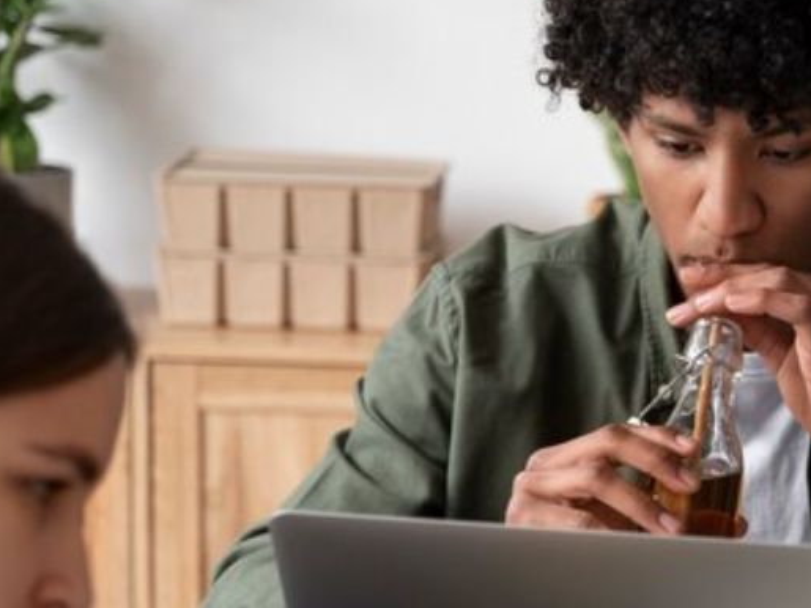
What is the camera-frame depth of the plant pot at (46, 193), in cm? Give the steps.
Edges: (11, 176), (73, 227)
True size across the view ≈ 10.5 cm
Apparent size = √((73 - 11)² + (227 - 176)²) = 80 px
Focal length ≈ 2630 px
Distance = focal length · true size / apparent size = 2630 · 10.5 / 80 = 345.2 cm
